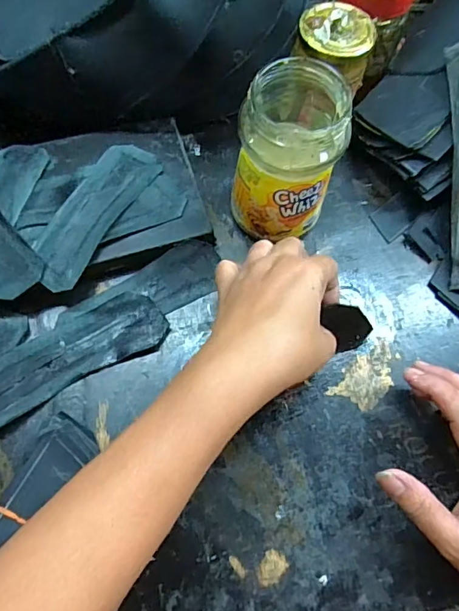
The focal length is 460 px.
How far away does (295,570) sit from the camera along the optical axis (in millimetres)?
315

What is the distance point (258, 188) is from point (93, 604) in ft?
0.90

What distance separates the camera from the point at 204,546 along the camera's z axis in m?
0.32

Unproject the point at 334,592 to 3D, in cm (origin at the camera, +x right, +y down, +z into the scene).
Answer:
(7.1, 19.2, 31.1)

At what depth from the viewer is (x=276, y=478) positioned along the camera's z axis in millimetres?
337

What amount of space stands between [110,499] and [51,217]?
244mm

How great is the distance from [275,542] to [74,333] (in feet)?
0.70

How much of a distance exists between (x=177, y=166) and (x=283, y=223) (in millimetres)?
110

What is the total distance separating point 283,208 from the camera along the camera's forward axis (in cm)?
35.8

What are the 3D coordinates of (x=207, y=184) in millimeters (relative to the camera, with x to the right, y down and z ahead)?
(-20, -111, 427)

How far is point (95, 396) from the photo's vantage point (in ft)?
1.17

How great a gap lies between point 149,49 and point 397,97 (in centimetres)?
22.6

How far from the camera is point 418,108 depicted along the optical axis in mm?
411

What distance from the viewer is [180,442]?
0.24 m

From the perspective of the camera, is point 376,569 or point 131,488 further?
point 376,569

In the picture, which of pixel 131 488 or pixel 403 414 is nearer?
pixel 131 488

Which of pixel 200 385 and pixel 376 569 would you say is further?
pixel 376 569

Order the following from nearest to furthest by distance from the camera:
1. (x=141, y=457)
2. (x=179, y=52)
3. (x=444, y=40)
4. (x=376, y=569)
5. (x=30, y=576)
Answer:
(x=30, y=576) < (x=141, y=457) < (x=376, y=569) < (x=179, y=52) < (x=444, y=40)

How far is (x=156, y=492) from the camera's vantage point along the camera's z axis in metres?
0.23

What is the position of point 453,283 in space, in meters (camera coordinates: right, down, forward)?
(0.189, -0.019, 0.393)

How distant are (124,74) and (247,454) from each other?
315mm

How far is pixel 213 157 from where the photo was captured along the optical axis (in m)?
0.44

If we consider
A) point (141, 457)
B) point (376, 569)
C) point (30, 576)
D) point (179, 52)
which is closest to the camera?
point (30, 576)
